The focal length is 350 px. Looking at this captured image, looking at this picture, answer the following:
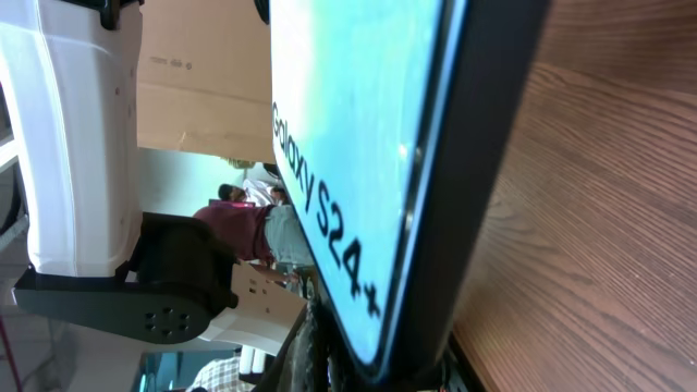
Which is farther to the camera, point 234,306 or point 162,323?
point 234,306

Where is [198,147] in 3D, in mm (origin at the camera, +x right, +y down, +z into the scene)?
(-353, -113, 849)

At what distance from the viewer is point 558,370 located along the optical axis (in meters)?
0.341

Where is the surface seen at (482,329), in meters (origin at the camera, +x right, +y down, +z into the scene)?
(0.174, 0.171, 0.445)

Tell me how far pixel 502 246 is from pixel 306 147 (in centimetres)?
42.4

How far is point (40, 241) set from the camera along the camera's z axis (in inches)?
8.77

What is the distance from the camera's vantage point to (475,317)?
46.0 centimetres

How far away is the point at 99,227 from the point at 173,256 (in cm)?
6.3

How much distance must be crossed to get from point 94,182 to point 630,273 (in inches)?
15.75

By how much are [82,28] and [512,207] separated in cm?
42.2

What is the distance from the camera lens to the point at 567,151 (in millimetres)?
355

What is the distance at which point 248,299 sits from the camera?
0.309m

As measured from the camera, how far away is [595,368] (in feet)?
1.007

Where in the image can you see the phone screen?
(339, 130)

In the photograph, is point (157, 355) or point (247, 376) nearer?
point (247, 376)

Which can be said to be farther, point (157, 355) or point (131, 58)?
point (157, 355)

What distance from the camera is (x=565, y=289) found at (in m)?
0.342

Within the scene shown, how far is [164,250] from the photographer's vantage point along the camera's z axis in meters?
0.281
